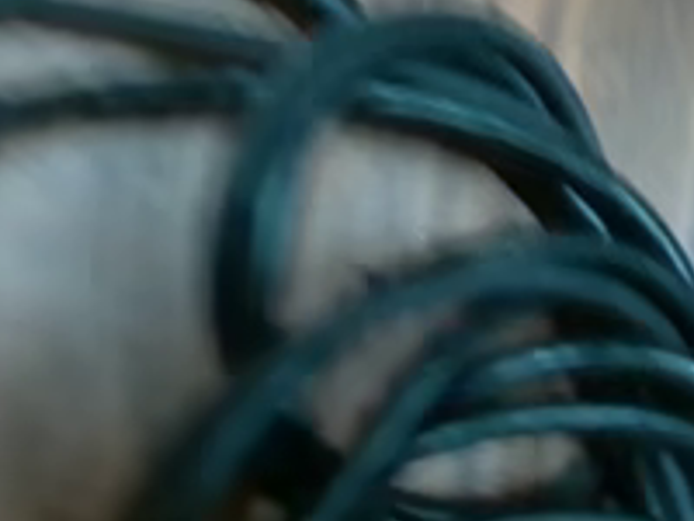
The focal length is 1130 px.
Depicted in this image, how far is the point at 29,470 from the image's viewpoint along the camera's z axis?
0.486ft

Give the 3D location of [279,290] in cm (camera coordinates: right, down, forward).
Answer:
(-0.9, 0.4, 15.2)

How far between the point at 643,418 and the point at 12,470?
3.27 inches

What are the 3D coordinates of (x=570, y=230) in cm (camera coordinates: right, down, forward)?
(3.2, -0.4, 15.8)

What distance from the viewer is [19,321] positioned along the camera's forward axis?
149mm

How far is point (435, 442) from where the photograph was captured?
14.8 cm

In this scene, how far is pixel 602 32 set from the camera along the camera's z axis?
164 millimetres

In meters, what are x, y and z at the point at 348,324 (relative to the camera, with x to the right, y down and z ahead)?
(0.000, 0.008, 0.145)

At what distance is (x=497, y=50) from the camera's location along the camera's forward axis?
0.508ft

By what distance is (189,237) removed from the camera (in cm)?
15.3

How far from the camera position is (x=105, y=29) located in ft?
0.50

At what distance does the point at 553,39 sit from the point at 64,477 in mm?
91

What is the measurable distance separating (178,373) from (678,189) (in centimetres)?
7.7

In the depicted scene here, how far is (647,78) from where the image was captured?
0.540 ft

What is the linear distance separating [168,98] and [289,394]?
0.140 ft

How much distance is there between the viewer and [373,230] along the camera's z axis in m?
0.16

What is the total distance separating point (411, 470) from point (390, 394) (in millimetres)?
13

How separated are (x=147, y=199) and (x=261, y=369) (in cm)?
2.8
